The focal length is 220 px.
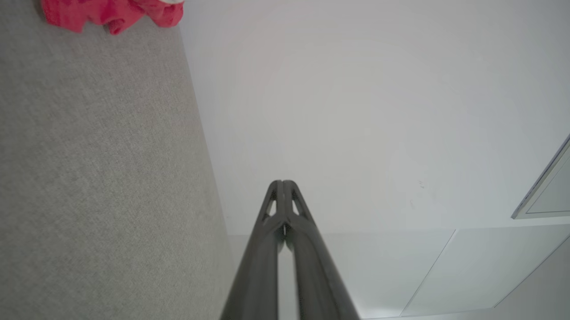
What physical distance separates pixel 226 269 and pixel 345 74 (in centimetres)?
54.2

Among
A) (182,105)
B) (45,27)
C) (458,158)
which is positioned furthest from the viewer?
(458,158)

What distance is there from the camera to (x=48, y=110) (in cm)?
13.1

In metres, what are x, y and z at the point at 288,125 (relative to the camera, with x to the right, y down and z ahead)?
(0.015, -0.073, 0.577)

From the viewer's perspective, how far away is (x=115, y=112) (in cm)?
18.6

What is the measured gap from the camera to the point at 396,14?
41.5 centimetres

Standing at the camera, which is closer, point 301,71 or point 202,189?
point 202,189

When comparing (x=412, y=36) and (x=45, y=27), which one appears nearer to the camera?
(x=45, y=27)

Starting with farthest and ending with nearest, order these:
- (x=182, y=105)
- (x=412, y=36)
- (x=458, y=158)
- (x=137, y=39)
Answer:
(x=458, y=158) → (x=412, y=36) → (x=182, y=105) → (x=137, y=39)

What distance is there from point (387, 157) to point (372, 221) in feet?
0.856

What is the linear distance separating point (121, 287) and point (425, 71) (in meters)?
0.597

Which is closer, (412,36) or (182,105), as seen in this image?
(182,105)

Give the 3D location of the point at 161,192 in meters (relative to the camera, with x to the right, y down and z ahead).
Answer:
(-0.137, 0.044, 0.248)

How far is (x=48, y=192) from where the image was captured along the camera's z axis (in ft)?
0.429

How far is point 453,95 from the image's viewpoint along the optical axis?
1.589ft

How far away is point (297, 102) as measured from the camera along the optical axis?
54.5 cm

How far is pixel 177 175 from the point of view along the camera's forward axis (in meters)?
0.285

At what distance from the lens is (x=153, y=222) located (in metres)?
0.232

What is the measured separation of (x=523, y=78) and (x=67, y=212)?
0.761 meters

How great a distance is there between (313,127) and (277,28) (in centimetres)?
24.4

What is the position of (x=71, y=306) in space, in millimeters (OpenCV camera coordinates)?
(-147, 107, 144)

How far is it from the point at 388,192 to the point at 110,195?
0.676 metres

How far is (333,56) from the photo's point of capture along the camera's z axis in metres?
0.481
